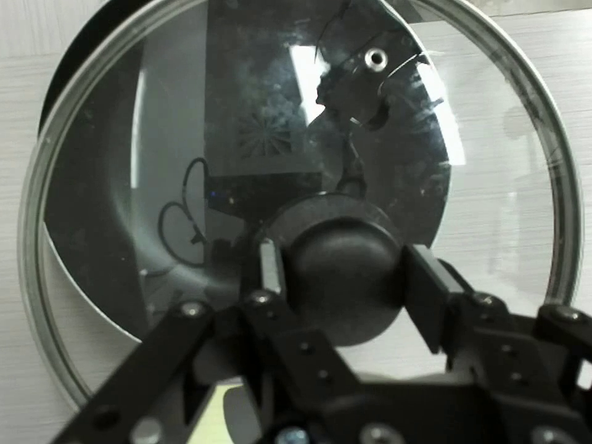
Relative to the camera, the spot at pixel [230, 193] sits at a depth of 20.5 centimeters.
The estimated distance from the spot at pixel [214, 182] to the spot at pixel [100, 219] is 5.6 centimeters.
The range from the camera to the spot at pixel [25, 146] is 35.6 centimeters.
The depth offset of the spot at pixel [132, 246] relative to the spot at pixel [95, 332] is -17.4 centimeters.
